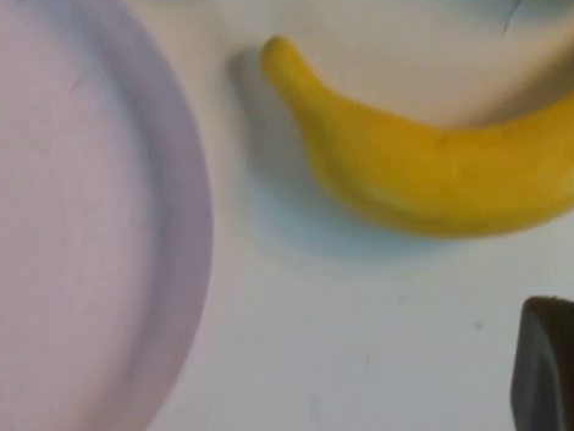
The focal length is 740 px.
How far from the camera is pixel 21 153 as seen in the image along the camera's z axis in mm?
246

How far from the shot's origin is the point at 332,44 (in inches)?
10.26

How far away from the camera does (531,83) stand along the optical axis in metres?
0.270

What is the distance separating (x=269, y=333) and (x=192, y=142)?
0.237ft

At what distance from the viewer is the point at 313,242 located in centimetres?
26.2

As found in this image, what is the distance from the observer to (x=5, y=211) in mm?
246

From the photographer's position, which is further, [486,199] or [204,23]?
[204,23]

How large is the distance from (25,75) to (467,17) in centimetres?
15.5

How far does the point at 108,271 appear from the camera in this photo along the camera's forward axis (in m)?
0.251

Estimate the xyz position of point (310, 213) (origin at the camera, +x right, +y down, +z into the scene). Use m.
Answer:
(0.008, -0.001, 0.261)

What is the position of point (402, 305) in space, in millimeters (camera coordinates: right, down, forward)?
(42, 33, 266)

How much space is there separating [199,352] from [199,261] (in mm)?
34

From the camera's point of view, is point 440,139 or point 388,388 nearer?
point 440,139

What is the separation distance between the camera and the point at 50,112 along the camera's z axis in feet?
0.809

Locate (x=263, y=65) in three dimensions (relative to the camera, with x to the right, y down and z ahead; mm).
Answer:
(-8, -51, 248)

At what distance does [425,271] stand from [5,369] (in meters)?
0.147

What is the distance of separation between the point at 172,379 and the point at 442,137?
120 millimetres

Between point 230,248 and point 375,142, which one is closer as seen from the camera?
point 375,142

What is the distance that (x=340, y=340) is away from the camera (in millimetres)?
264

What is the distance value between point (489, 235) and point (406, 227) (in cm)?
2.7

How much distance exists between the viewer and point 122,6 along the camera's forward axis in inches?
9.75
